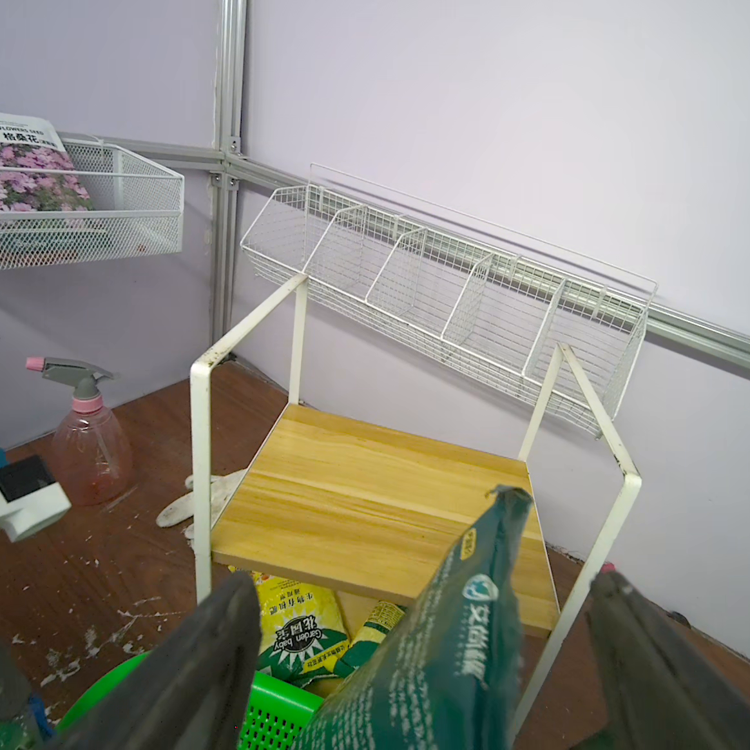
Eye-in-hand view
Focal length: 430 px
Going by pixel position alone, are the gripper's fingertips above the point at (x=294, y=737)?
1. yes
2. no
1.
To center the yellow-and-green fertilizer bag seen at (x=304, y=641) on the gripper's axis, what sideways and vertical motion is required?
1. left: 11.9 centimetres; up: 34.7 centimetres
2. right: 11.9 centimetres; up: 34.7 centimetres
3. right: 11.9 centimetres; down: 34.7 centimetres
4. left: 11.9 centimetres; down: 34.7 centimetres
4.
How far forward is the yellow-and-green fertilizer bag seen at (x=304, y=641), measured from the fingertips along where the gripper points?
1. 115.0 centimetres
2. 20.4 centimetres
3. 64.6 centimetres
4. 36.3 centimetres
2.
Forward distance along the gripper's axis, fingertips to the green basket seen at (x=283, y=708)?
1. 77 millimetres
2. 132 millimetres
2.
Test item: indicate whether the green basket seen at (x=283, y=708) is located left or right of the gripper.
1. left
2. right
1.
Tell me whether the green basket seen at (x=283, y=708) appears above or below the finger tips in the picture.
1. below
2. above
1.
